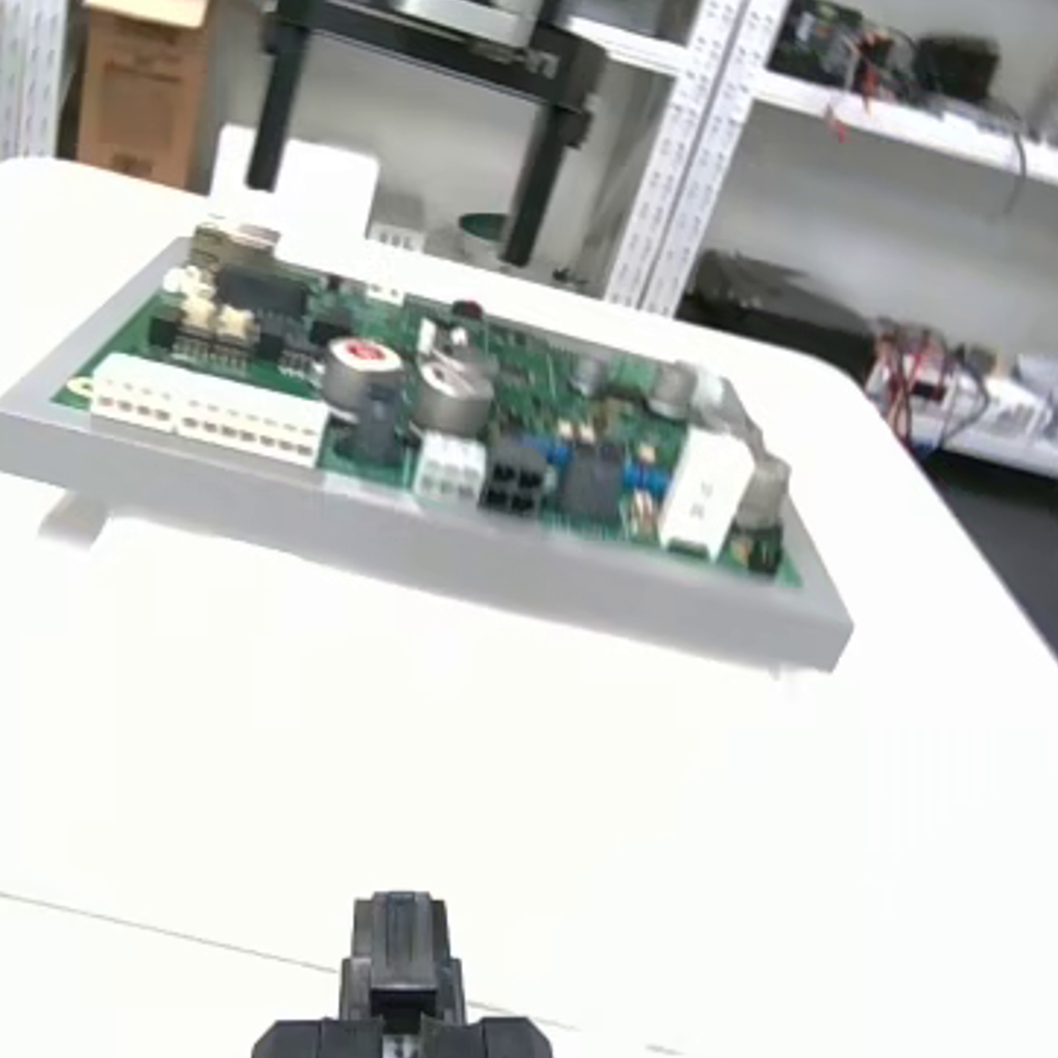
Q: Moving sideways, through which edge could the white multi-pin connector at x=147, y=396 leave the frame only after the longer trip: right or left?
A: right
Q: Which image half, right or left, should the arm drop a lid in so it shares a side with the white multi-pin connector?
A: left
